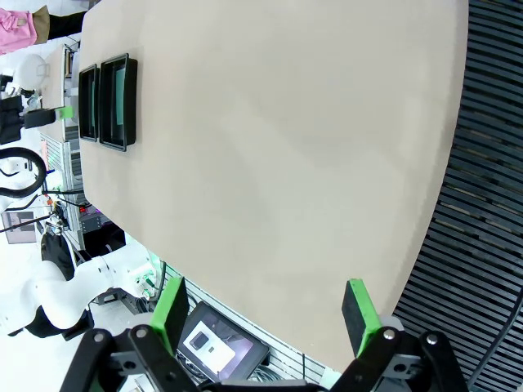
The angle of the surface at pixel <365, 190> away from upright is 90 degrees.
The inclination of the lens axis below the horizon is 48 degrees.
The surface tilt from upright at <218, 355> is 40 degrees.
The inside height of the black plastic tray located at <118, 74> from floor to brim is 2.6cm.
